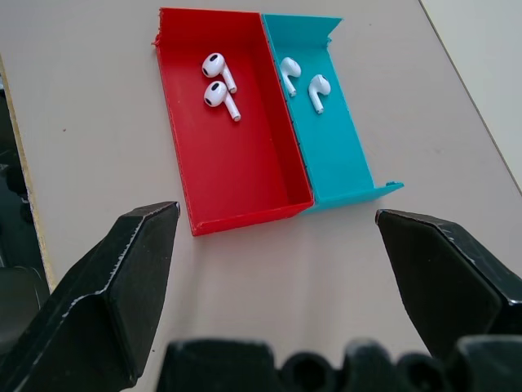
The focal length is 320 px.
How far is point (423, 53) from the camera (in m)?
0.332
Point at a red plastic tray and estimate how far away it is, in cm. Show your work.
Location: (243, 173)
Edge pixels: (172, 123), (284, 101)
Size in the image = sqrt((284 - 172)**2 + (123 - 101)**2) = 114 px
Real size ~ 7.8 cm
Distance = focal length * real size / size in the image = 320 * 7.8 / 114 = 21.9 cm
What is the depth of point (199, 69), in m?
0.240
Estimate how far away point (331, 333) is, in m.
0.208
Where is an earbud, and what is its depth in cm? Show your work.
Location: (214, 65)
Edge pixels: (206, 58), (237, 88)
Size in the image = sqrt((237 - 206)**2 + (88 - 58)**2) = 43 px
Real size ~ 3.1 cm
Distance = focal length * real size / size in the image = 320 * 3.1 / 43 = 23.1 cm
